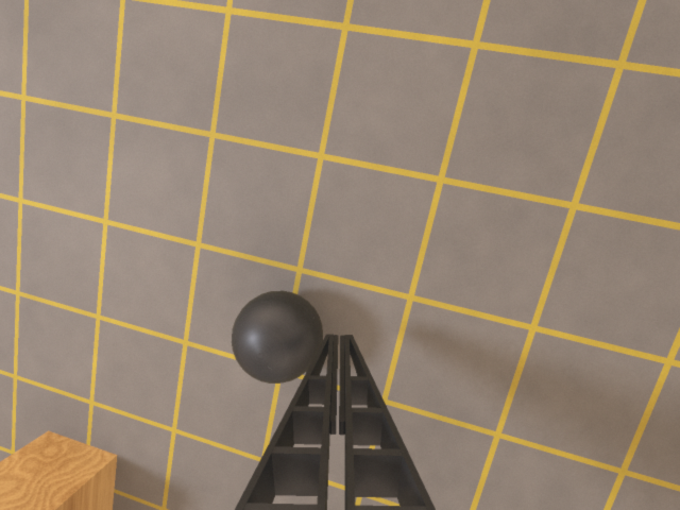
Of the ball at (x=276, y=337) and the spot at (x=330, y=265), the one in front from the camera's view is the ball at (x=276, y=337).
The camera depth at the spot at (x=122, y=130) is 175 millimetres.
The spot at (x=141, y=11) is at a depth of 164 millimetres.
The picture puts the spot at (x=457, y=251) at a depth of 155 millimetres.
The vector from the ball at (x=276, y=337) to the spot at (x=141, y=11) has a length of 172 millimetres.
